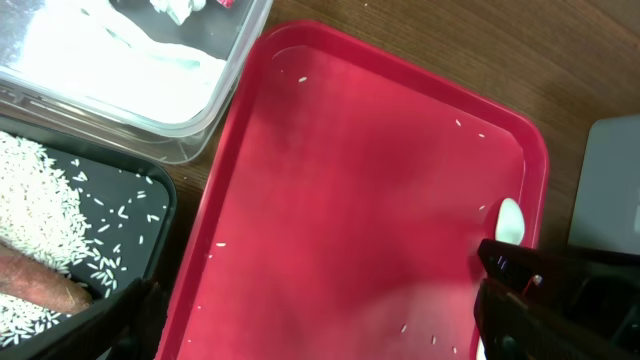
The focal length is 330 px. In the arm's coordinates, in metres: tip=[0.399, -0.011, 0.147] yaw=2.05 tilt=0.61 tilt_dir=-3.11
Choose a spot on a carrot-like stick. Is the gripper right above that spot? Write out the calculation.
Carrot-like stick: at (32, 283)
Spot straight below the gripper: (258, 243)
Error right in the picture ≈ -0.134 m
Error up in the picture ≈ -0.019 m
Picture right, in the arm's axes = (cos(yaw), sin(yaw)) = (cos(2.05), sin(2.05)) = (-0.461, 0.887)
Picture up, in the arm's axes = (-sin(yaw), cos(yaw)) = (-0.887, -0.461)
Move = error right × picture right + error up × picture up = -0.134 × (-0.461, 0.887) + (-0.019) × (-0.887, -0.461) = (0.079, -0.110) m
New position = tip + move = (0.399, -0.011) + (0.079, -0.110) = (0.478, -0.121) m
Length of the move = √(0.079² + (-0.110)²) = 0.135 m
Lined up (within 0.02 m)? 0.135 ≥ 0.02, so no
